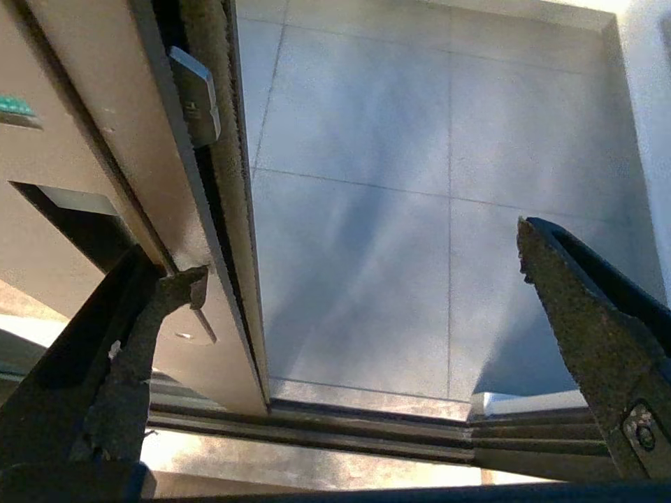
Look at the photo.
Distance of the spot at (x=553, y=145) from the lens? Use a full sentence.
From the lens, the spot at (x=553, y=145) is about 1.52 m away.

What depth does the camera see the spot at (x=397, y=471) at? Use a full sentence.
The distance from the camera to the spot at (x=397, y=471) is 1.10 m.

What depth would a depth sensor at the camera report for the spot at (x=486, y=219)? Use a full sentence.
From the viewpoint of this photo, the spot at (x=486, y=219) is 1.40 m away.

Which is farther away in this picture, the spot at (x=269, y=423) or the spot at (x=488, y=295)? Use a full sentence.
For the spot at (x=269, y=423) versus the spot at (x=488, y=295), the deeper object is the spot at (x=488, y=295).

